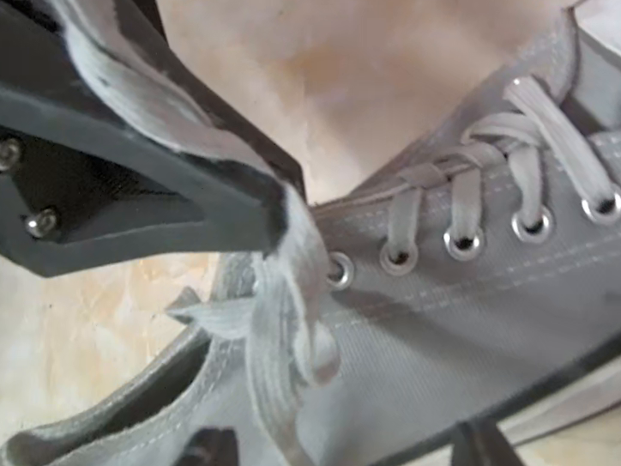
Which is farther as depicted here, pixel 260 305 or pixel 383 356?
pixel 383 356

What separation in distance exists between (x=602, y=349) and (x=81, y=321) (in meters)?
0.280

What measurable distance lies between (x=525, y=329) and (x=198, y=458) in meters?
0.082

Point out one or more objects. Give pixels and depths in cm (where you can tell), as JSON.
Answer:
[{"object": "sneaker", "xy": [487, 330], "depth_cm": 14.2}, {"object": "lace", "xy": [129, 69]}]

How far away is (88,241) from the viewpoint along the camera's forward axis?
0.144m

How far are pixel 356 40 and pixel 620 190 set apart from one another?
0.162m

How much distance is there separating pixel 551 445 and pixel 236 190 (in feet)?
0.367

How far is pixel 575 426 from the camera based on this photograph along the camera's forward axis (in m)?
0.156

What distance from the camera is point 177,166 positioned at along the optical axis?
0.113m

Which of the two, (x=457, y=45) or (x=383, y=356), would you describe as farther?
(x=457, y=45)

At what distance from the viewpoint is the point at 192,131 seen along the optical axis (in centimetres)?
11.3

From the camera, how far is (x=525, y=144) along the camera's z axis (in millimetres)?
144

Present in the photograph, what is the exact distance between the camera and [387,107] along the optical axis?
0.239 m

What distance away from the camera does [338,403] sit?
0.155 meters

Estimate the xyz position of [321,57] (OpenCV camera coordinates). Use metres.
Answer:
(0.006, -0.082, 0.277)

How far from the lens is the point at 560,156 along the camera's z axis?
5.43 inches

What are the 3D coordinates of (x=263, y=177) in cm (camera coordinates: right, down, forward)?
(-0.9, -1.1, 11.7)
